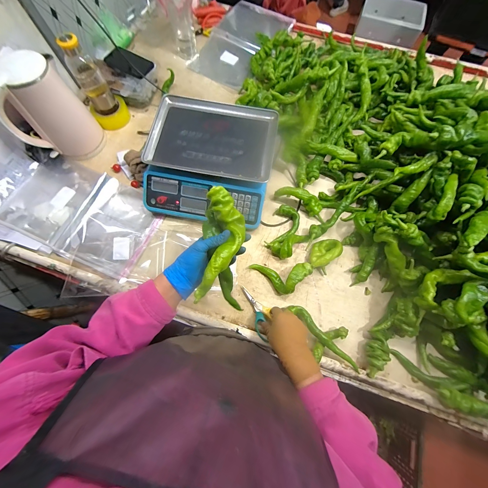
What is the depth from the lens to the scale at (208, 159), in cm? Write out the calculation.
Opposite edges: (141, 151), (270, 175)
Physical size parallel to the image plane ≈ 37.6 cm
Size in the image = √((270 - 141)² + (175 - 151)²) = 131 px
Focal length ≈ 220 px
Distance = focal length × physical size / size in the image = 220 × 37.6 / 131 = 63.1 cm
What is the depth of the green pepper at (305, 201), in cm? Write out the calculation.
Opposite edges: (274, 193), (323, 220)
Physical size parallel to the image plane ≈ 16.1 cm
Size in the image = √((323 - 274)² + (220 - 193)²) = 56 px
Distance = focal length × physical size / size in the image = 220 × 16.1 / 56 = 63.3 cm
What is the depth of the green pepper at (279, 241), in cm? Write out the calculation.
Opposite edges: (290, 206), (276, 257)
Physical size parallel to the image plane ≈ 14.7 cm
Size in the image = √((290 - 276)² + (257 - 206)²) = 53 px
Distance = focal length × physical size / size in the image = 220 × 14.7 / 53 = 61.0 cm
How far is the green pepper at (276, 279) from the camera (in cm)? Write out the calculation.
Opposite edges: (249, 268), (312, 266)
Physical size parallel to the image plane ≈ 16.2 cm
Size in the image = √((312 - 249)² + (268 - 266)²) = 63 px
Distance = focal length × physical size / size in the image = 220 × 16.2 / 63 = 56.6 cm
